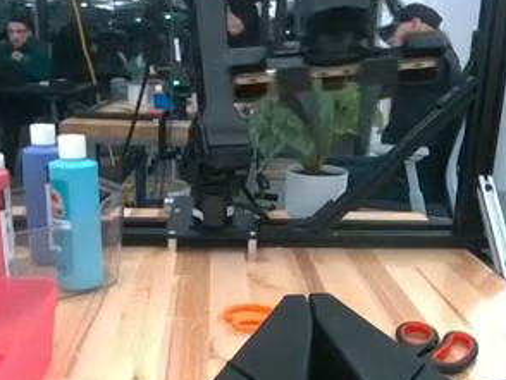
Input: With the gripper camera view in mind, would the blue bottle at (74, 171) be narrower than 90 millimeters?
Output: Yep
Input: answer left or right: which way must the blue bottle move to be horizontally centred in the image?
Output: Right
